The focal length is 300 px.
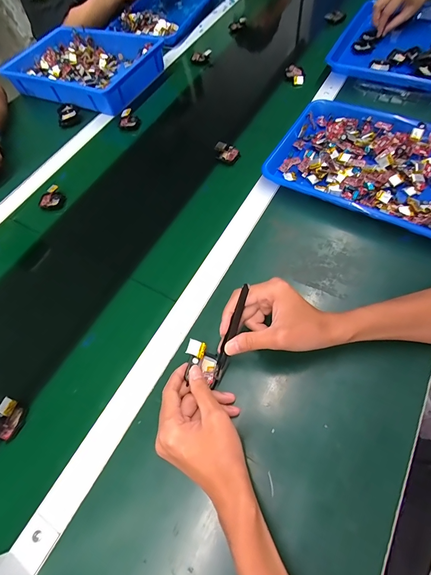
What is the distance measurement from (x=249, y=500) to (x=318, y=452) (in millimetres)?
107

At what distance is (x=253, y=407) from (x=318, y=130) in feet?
1.708

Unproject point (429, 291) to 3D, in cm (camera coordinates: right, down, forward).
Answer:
(26.2, 0.5, 36.3)

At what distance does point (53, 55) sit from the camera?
2.637 ft

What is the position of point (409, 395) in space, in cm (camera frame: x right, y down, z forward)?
(23.6, 13.1, 35.9)

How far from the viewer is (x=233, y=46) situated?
1.727 metres

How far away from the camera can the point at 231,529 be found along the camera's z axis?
0.269 metres

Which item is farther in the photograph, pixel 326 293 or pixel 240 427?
pixel 326 293

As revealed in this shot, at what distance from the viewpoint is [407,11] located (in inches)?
25.64

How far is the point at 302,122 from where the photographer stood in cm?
56.7

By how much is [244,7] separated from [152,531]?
86.19 inches

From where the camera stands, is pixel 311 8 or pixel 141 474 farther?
pixel 311 8

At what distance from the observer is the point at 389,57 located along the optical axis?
0.629 metres

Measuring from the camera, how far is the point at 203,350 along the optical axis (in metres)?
0.366

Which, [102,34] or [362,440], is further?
[102,34]

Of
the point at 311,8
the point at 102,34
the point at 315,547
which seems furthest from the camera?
the point at 311,8

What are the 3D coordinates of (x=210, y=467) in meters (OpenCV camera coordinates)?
(-0.005, 0.172, 0.283)

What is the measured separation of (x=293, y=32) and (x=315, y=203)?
1469 millimetres

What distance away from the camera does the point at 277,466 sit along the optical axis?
1.102ft

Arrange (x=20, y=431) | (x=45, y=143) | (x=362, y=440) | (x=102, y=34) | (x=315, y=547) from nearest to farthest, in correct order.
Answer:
(x=315, y=547), (x=362, y=440), (x=20, y=431), (x=45, y=143), (x=102, y=34)

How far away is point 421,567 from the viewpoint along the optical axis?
0.344 metres

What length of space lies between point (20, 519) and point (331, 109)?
82.2 cm

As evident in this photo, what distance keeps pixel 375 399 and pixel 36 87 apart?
38.30 inches
